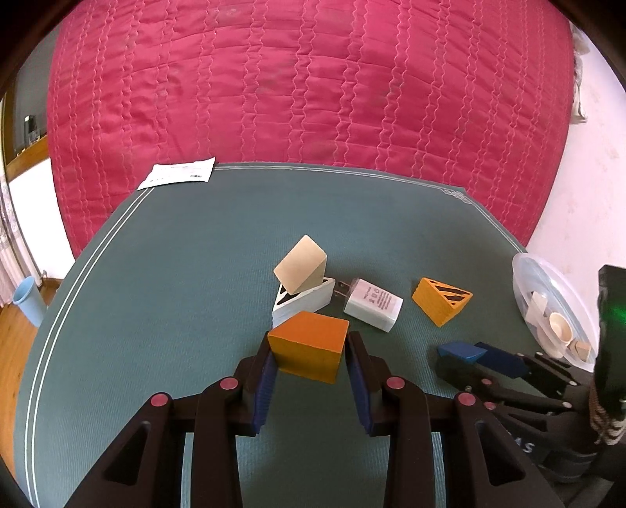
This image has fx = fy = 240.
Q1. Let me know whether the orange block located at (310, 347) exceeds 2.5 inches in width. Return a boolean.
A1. false

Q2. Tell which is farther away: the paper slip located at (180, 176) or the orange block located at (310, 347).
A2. That would be the paper slip.

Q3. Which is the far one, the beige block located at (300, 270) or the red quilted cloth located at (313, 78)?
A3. The red quilted cloth is the farther one.

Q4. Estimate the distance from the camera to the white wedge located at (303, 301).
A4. The camera is 7.0 inches from the white wedge located at (303, 301).

